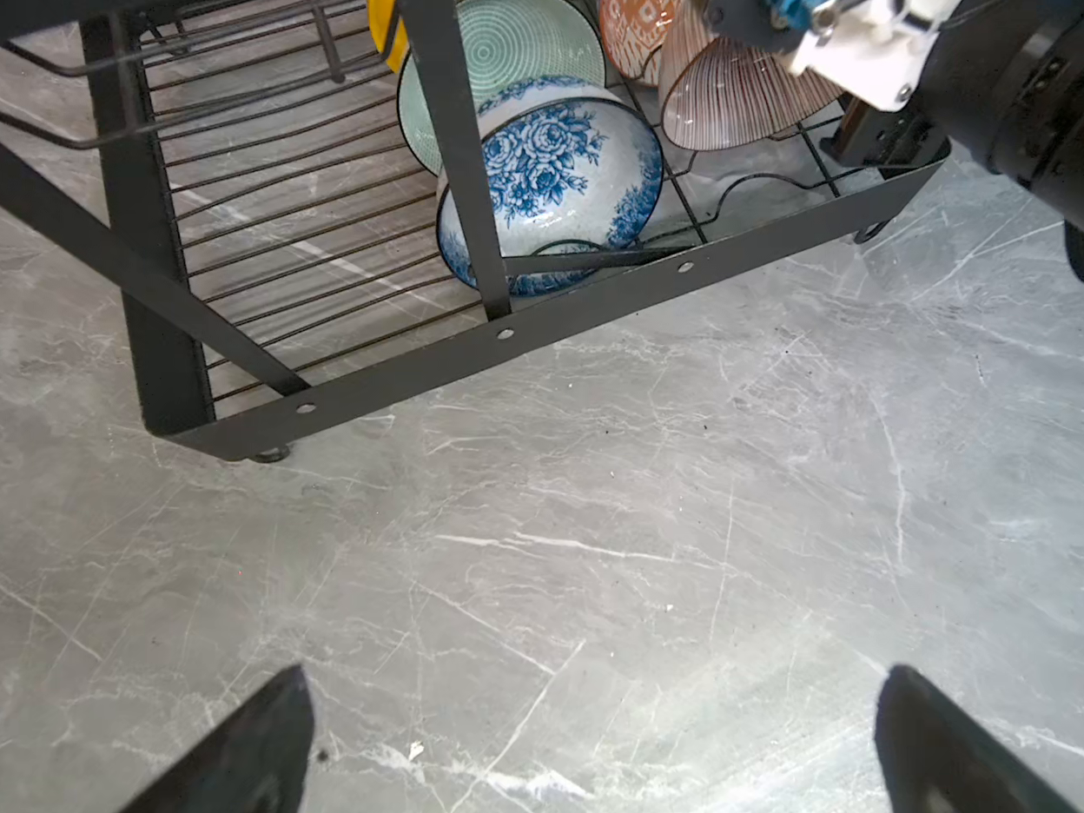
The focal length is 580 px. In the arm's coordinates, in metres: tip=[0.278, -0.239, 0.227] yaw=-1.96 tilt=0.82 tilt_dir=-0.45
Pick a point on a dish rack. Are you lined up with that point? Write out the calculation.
Dish rack: at (298, 304)
Going straight down, the gripper lands at: (567, 634)
Gap right in the image ≈ -0.156 m
Gap up in the image ≈ 0.167 m
Image right, in the arm's axes = (cos(yaw), sin(yaw)) = (cos(-1.96), sin(-1.96)) = (-0.379, -0.925)
Image up, in the arm's axes = (-sin(yaw), cos(yaw)) = (0.925, -0.379)
Move = gap right × image right + gap up × image up = -0.156 × (-0.379, -0.925) + 0.167 × (0.925, -0.379) = (0.214, 0.081) m
Target = tip + move = (0.278, -0.239) + (0.214, 0.081) = (0.492, -0.158) m
Length of the move = √(0.214² + 0.081²) = 0.229 m
Lined up (within 0.02 m)? 0.229 ≥ 0.02, so no
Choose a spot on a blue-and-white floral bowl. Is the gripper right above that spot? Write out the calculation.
Blue-and-white floral bowl: at (576, 167)
Going straight down, the gripper lands at: (567, 634)
Gap right in the image ≈ 0.003 m
Gap up in the image ≈ 0.228 m
Image right, in the arm's axes = (cos(yaw), sin(yaw)) = (cos(-1.96), sin(-1.96)) = (-0.379, -0.925)
Image up, in the arm's axes = (-sin(yaw), cos(yaw)) = (0.925, -0.379)
Move = gap right × image right + gap up × image up = 0.003 × (-0.379, -0.925) + 0.228 × (0.925, -0.379) = (0.210, -0.089) m
Target = tip + move = (0.278, -0.239) + (0.210, -0.089) = (0.488, -0.328) m
Length of the move = √(0.210² + (-0.089)²) = 0.228 m
Lined up (within 0.02 m)? 0.228 ≥ 0.02, so no
